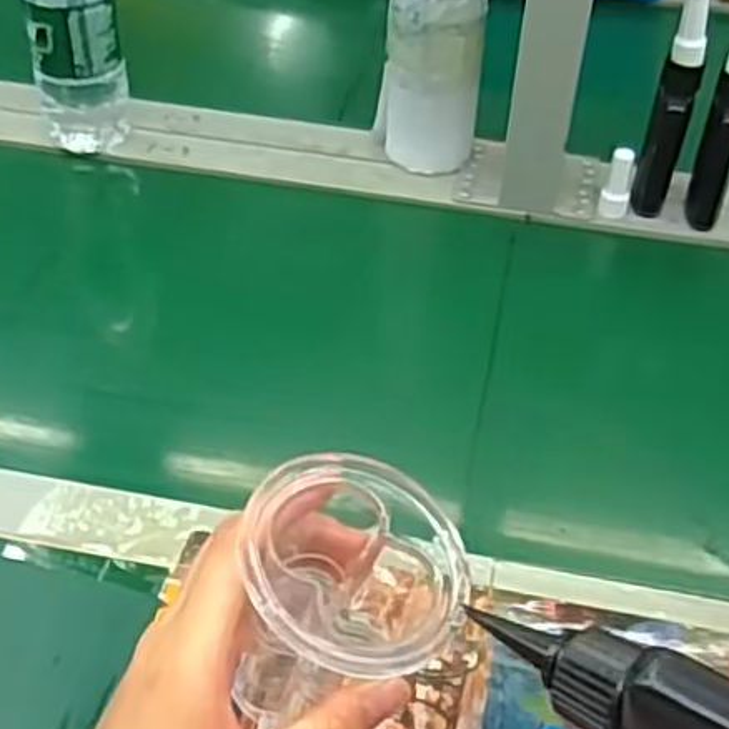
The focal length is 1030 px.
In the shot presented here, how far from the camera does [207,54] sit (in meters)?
1.154

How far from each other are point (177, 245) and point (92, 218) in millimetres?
70

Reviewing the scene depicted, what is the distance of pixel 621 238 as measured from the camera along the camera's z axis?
2.466 feet

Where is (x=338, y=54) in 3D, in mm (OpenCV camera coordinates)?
(-29, -349, 1154)

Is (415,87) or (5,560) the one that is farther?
(415,87)

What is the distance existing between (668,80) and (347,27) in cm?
53.9

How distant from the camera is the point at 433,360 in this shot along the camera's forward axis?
3.005 ft

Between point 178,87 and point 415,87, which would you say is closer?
point 415,87

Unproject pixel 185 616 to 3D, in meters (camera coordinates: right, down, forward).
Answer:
(-0.055, 0.077, 0.317)

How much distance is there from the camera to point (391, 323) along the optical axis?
896 mm

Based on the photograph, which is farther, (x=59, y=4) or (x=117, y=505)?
(x=59, y=4)

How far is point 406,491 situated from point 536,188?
44.1 cm

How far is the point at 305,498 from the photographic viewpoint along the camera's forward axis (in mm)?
330

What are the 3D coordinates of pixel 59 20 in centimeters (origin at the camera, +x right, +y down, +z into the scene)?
(-20.8, -23.5, 70.0)

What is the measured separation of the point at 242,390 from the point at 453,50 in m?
0.389

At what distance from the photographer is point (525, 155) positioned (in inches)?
27.91

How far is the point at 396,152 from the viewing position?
768 mm

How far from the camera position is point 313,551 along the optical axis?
1.142 feet

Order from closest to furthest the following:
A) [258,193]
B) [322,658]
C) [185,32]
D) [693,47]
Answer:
[322,658], [693,47], [258,193], [185,32]

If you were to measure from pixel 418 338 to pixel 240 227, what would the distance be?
0.610 feet

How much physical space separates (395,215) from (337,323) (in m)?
0.120

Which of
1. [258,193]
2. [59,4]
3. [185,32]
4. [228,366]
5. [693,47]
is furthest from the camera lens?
[185,32]

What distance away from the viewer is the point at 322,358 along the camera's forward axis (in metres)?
0.922
